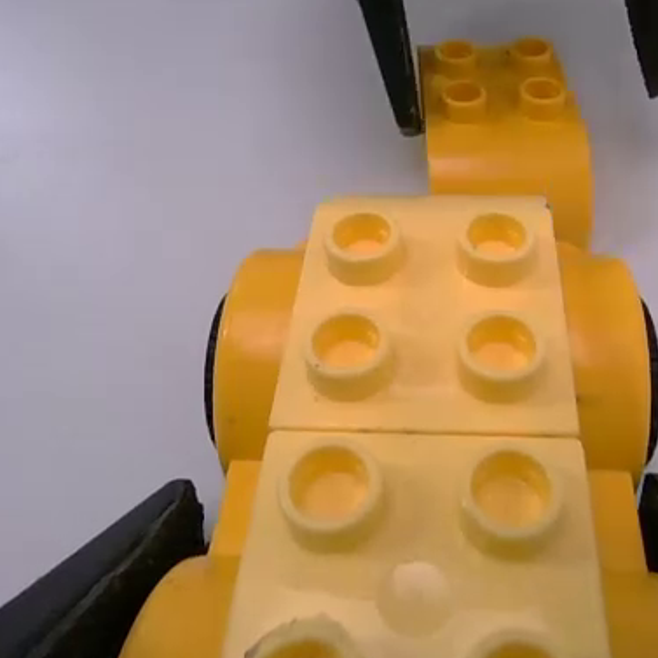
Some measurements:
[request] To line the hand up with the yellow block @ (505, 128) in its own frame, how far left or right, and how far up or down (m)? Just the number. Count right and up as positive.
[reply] +0.017, +0.038
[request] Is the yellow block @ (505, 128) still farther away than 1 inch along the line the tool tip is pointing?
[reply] Yes.
